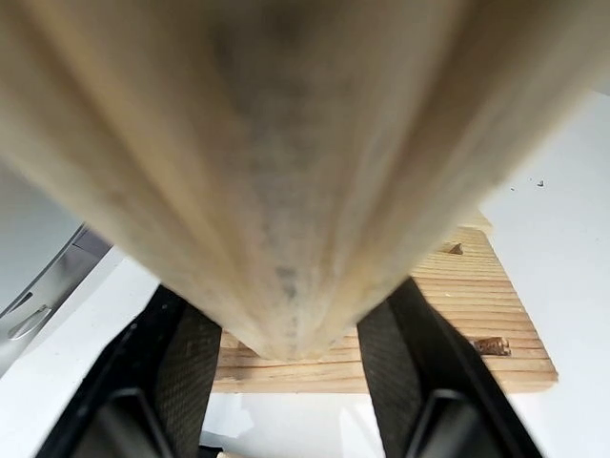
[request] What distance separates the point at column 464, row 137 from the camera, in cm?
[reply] Around 4.0 cm.
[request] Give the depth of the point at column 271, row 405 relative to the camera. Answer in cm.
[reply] Around 14.4 cm.
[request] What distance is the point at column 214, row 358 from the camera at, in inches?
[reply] Around 3.3 in.
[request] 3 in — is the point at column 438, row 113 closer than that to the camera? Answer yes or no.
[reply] Yes.
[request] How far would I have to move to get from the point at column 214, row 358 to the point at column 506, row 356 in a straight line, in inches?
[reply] Around 6.2 in.
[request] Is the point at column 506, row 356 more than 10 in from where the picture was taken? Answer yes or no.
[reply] No.
